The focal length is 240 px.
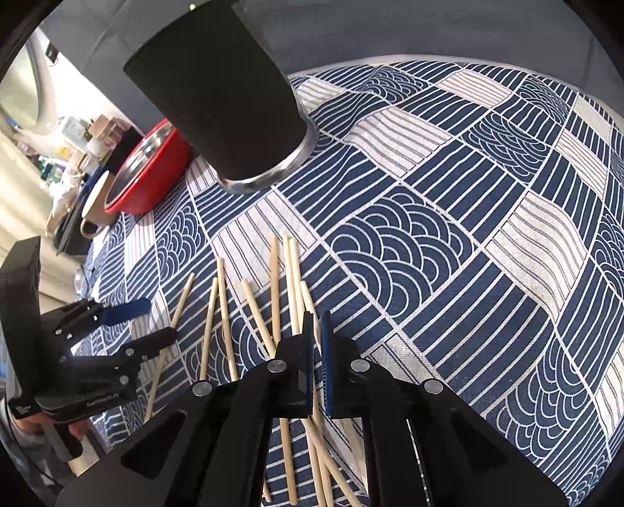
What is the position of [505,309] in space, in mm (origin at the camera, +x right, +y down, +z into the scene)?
(112, 29, 103)

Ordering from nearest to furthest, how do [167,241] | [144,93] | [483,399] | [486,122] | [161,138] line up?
1. [483,399]
2. [144,93]
3. [486,122]
4. [167,241]
5. [161,138]

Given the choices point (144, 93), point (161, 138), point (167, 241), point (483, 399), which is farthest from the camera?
point (161, 138)

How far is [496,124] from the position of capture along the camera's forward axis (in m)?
0.148

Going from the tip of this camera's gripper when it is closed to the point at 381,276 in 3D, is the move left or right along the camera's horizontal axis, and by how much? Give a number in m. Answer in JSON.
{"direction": "right", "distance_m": 0.041}

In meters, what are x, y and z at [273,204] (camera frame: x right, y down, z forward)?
(-0.031, -0.045, 0.192)

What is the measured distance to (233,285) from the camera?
177mm

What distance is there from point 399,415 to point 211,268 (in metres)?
0.179

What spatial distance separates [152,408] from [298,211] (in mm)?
229

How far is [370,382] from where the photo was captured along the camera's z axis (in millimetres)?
70

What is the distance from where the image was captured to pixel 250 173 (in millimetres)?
199

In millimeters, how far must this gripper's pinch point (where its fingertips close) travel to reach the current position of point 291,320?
24

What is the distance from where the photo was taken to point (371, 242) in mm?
151

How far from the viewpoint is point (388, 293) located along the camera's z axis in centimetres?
13.5

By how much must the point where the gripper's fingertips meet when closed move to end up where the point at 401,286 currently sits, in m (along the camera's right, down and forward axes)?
(0.052, -0.021, 0.004)

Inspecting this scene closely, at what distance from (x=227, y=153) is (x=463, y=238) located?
188mm

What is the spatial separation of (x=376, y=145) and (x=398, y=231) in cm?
8.5

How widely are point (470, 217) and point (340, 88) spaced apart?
0.224m

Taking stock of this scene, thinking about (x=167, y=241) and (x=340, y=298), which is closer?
(x=340, y=298)

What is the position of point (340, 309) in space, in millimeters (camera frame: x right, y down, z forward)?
(17, 30, 141)

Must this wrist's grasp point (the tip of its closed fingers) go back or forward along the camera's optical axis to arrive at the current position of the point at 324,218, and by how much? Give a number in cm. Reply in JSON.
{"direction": "forward", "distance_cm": 4.1}

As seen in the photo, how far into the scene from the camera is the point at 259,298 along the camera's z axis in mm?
164

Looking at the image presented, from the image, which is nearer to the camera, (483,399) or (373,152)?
(483,399)

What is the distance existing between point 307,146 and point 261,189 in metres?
0.058

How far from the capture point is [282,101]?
161 millimetres

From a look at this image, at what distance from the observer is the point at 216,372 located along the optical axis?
0.501 feet

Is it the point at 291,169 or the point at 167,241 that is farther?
the point at 167,241
